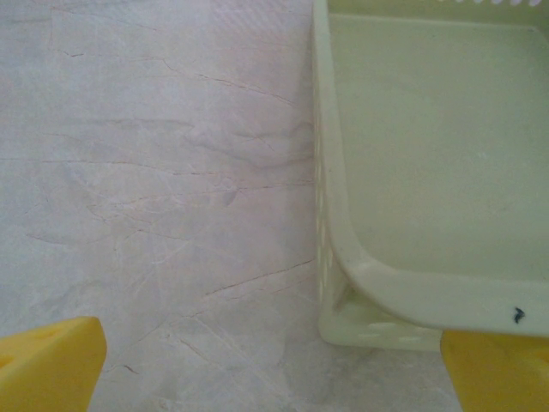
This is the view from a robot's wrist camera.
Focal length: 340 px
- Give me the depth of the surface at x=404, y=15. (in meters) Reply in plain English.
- Measured from the camera, the surface at x=404, y=15 is 0.284 m away.
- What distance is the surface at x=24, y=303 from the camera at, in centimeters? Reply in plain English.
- The camera is separated from the surface at x=24, y=303 by 14.2 cm.
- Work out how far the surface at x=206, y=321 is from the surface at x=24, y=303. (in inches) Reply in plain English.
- The distance from the surface at x=206, y=321 to the surface at x=24, y=303 is 3.1 in.
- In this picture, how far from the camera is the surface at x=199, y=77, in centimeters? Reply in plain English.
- The surface at x=199, y=77 is at a depth of 23.5 cm.
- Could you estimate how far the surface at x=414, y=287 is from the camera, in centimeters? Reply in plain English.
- The surface at x=414, y=287 has a depth from the camera of 7.6 cm.
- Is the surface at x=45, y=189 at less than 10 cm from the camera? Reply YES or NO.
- NO
